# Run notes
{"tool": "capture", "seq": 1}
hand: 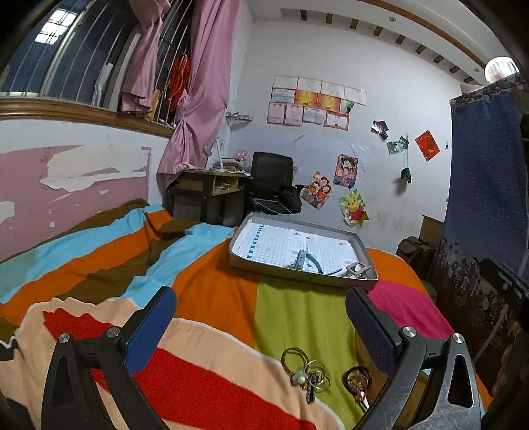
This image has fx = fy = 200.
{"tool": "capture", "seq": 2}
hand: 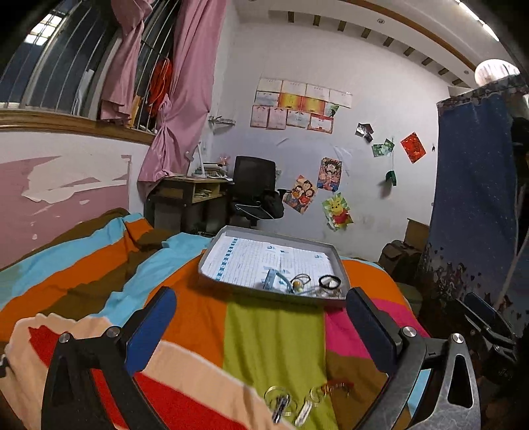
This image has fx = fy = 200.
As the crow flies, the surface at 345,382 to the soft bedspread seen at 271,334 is 0.18m.
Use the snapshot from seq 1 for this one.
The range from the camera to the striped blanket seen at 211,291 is 0.40m.
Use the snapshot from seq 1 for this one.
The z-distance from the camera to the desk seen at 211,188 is 1.24m.
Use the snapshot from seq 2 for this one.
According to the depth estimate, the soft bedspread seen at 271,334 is 0.36m from the camera.
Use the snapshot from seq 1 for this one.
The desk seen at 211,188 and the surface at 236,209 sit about 1.20m from each other.
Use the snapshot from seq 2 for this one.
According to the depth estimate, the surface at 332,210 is 2.24m from the camera.
